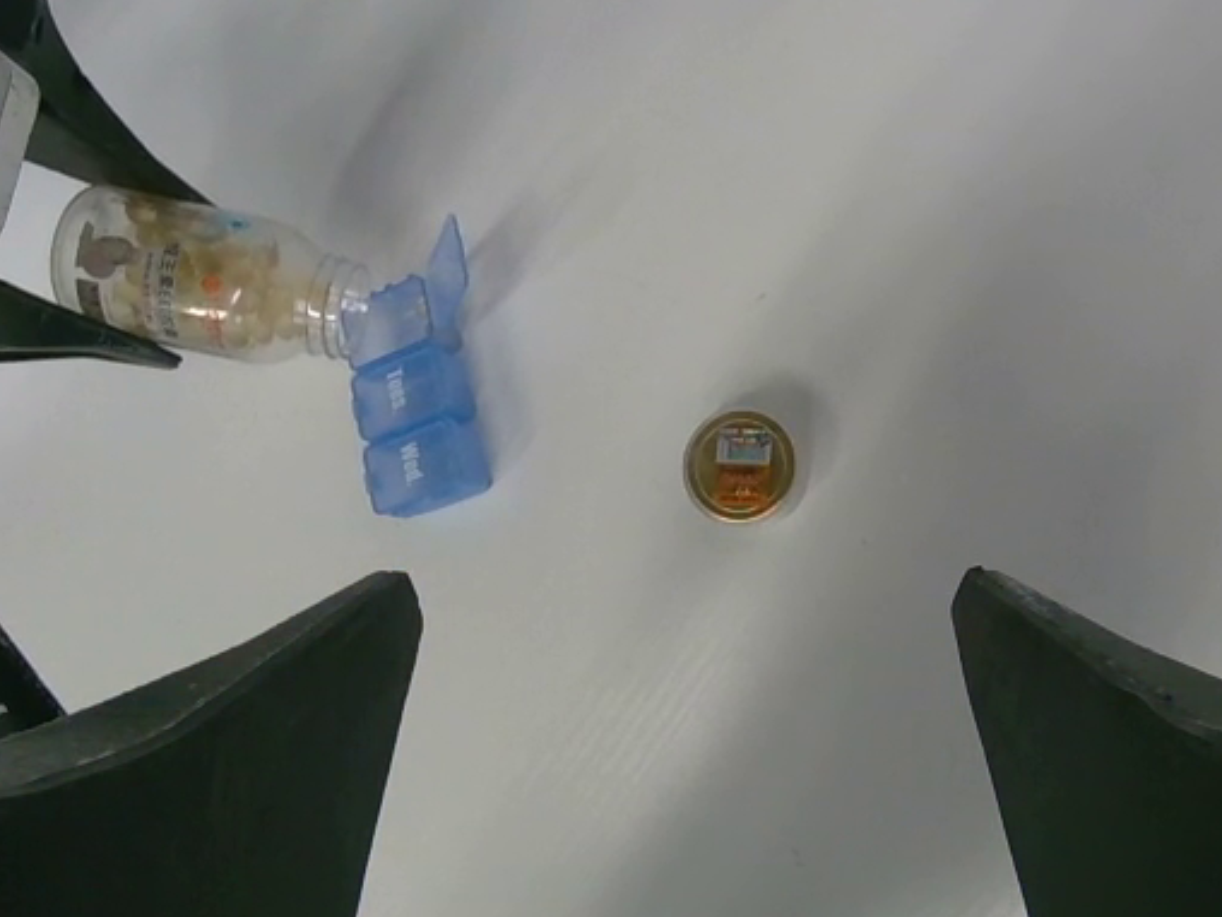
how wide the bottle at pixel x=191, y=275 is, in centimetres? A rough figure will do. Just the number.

5

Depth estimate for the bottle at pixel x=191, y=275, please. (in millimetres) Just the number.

304

